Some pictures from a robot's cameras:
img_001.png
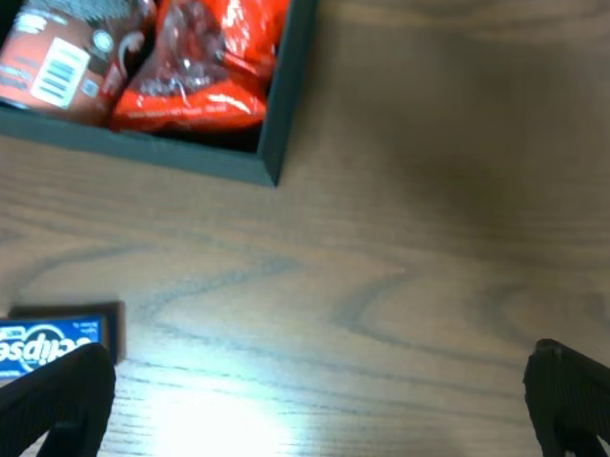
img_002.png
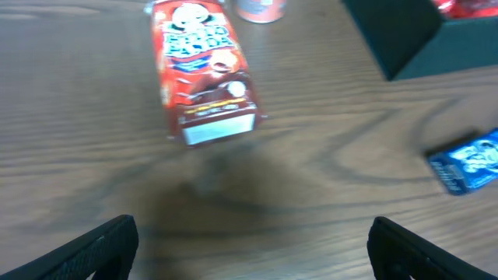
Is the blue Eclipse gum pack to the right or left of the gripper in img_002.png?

right

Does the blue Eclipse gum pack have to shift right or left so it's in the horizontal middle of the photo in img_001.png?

right

